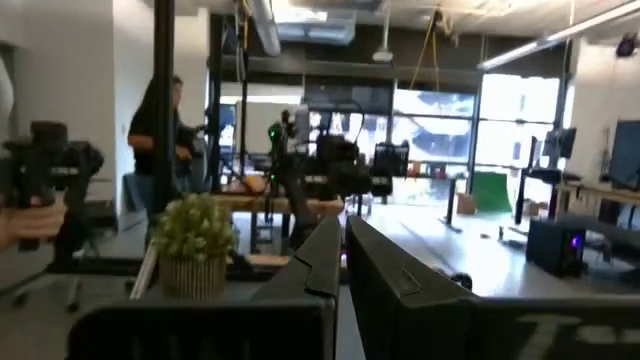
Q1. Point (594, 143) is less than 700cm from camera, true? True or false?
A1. true

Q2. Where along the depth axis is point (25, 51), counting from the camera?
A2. ~287cm

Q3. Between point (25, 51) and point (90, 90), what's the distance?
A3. ~59cm

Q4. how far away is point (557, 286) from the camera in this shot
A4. ~262cm

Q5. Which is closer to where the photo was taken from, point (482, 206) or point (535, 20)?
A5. point (535, 20)

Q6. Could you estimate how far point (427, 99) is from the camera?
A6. ~460cm

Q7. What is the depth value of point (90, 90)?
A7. ~299cm

